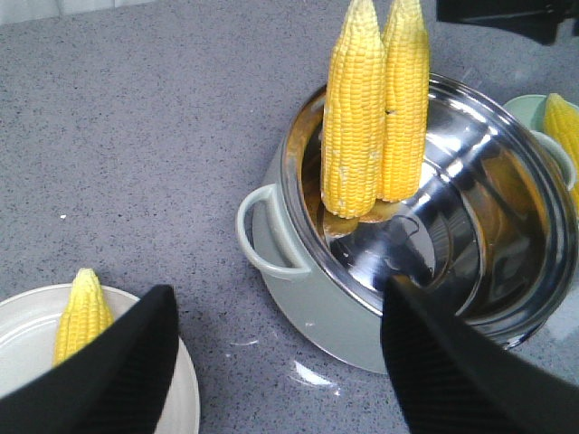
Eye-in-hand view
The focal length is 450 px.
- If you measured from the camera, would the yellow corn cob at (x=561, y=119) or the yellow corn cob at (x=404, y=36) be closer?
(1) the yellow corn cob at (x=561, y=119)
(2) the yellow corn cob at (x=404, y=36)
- (2)
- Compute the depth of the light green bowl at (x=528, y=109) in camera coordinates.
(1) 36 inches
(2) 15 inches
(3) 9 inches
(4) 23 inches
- (4)
